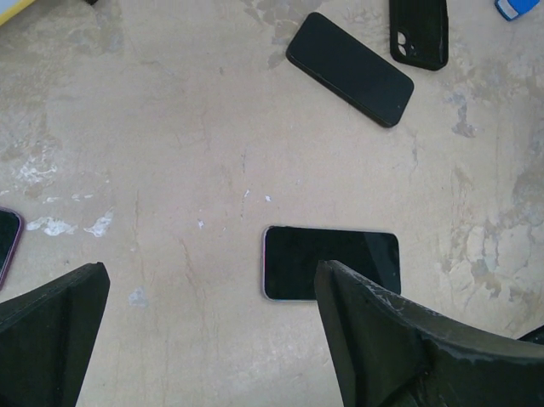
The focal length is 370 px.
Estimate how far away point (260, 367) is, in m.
0.33
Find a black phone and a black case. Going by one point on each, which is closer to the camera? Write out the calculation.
Black phone: at (325, 51), depth ≈ 39.5 cm
Black case: at (418, 16), depth ≈ 44.1 cm
Compare the depths: 39.5 < 44.1
Answer: black phone
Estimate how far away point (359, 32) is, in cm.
41.9
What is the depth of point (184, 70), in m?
0.36
